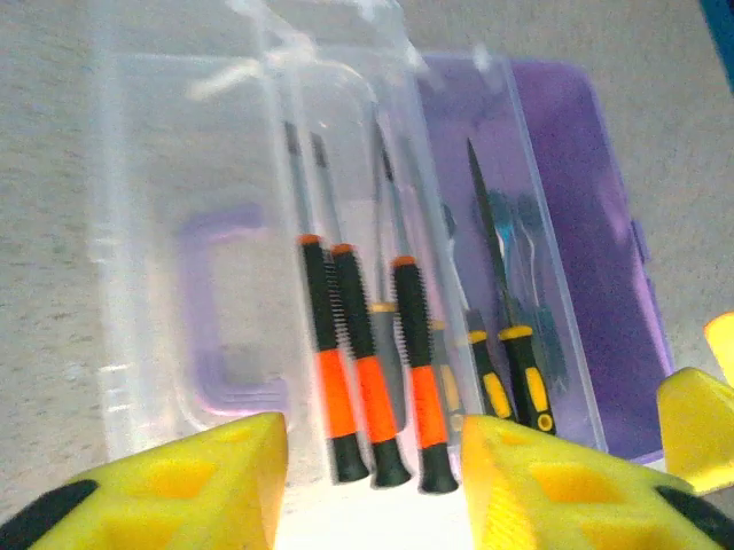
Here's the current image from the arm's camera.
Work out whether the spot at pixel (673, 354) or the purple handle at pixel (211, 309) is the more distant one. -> spot at pixel (673, 354)
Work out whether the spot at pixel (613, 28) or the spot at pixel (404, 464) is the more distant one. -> spot at pixel (613, 28)
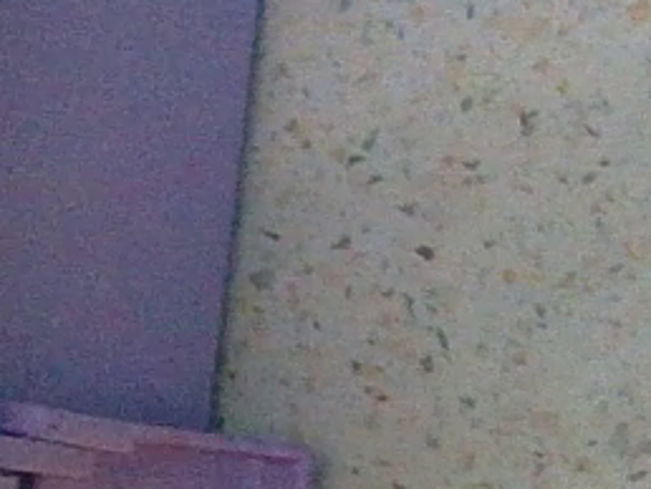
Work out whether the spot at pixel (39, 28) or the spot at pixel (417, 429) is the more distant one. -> spot at pixel (417, 429)
